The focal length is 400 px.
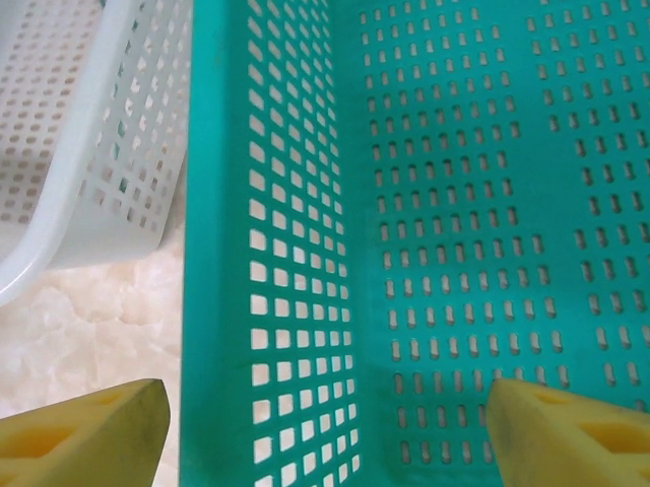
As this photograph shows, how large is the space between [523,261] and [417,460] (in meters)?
0.104

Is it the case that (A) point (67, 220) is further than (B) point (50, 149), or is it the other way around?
(B) point (50, 149)

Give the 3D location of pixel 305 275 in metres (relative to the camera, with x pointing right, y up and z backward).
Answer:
(-0.008, -0.011, -0.155)

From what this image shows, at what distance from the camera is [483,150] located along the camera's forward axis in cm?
20.5

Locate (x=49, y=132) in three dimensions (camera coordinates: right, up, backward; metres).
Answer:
(-0.194, 0.081, -0.278)

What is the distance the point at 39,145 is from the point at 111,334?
0.491 feet

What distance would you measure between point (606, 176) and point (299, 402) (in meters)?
0.177

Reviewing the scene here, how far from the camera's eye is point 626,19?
20.2 centimetres

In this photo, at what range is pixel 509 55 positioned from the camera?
0.699 feet

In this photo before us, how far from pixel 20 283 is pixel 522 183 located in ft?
0.699

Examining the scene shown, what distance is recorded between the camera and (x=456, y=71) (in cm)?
21.8

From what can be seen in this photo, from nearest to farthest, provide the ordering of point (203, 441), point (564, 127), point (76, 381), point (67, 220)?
point (203, 441)
point (67, 220)
point (564, 127)
point (76, 381)

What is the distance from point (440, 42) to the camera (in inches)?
8.81

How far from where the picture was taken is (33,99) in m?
0.290

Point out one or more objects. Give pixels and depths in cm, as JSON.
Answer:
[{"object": "teal basket", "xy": [263, 254], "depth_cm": 13.1}]

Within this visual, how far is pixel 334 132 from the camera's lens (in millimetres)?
209

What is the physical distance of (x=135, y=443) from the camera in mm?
80
